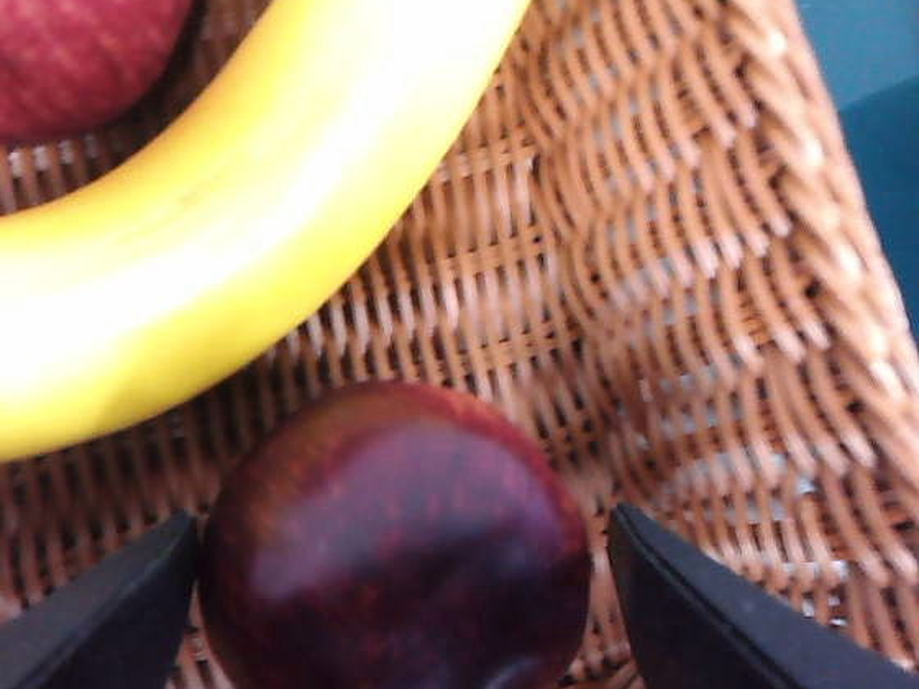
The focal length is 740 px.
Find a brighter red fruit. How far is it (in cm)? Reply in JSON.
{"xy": [17, 30], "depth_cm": 11.4}
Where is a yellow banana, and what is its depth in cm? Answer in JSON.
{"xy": [197, 235], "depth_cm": 12.2}
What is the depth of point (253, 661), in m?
0.105
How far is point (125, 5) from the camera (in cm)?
12.5
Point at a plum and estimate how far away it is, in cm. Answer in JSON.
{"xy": [394, 563], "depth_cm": 10.1}
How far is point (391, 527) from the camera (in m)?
0.102
